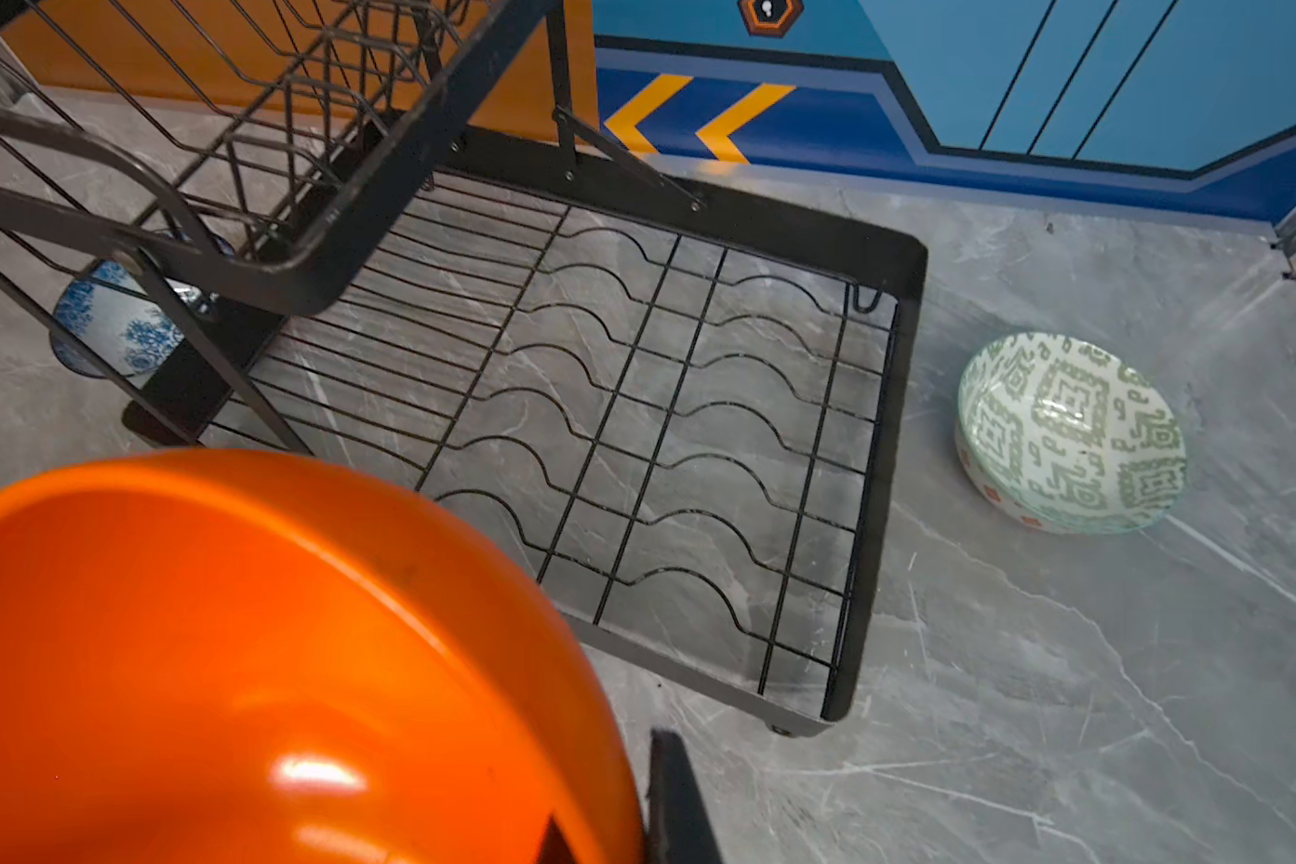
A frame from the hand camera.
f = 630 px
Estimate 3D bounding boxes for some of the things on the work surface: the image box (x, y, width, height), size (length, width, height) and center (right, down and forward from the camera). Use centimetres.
1. green patterned bowl: [955, 332, 233, 202]; [11.5, 11.3, 5.0]; [23.9, 0.8, 38.3] cm

